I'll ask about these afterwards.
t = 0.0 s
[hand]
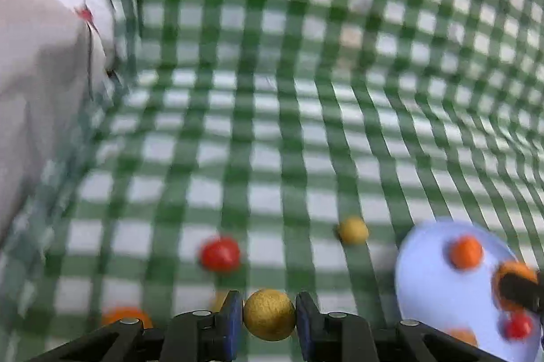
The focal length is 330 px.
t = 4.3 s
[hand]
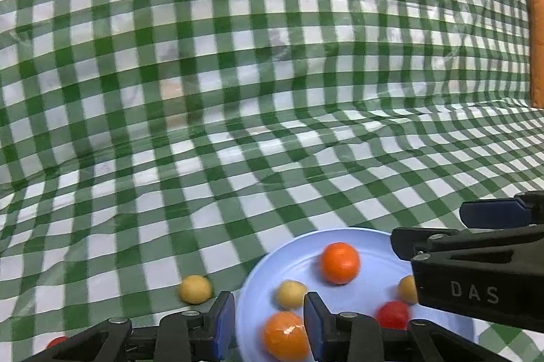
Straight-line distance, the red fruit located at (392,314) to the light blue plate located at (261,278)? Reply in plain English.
Roughly 114 millimeters in a straight line.

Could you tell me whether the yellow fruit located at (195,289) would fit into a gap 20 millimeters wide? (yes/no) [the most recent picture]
No

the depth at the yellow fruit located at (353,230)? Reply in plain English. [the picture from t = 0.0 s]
317 millimeters.

